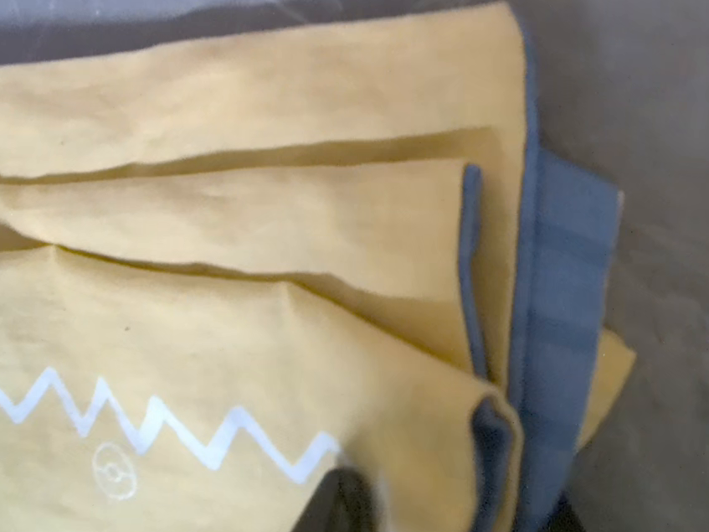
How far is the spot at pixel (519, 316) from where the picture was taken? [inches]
3.1 in.
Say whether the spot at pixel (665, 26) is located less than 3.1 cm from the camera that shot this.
No.
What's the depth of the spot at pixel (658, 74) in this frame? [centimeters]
7.3 cm.
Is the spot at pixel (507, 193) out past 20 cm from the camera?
No.
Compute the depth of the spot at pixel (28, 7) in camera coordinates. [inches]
5.1 in.
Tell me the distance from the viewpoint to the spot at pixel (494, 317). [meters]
0.080 m.
